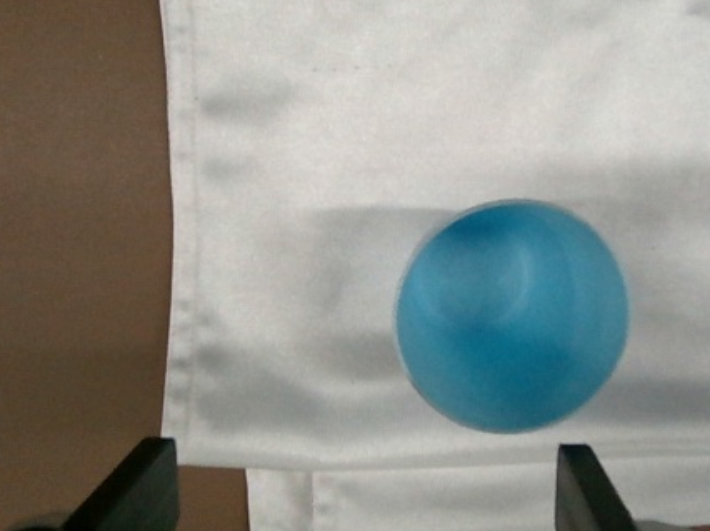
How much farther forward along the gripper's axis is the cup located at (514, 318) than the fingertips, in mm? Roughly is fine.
121 millimeters
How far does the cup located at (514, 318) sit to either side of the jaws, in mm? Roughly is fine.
56 millimeters right
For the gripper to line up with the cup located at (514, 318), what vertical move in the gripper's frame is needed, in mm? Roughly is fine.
12 millimeters up
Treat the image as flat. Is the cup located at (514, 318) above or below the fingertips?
above
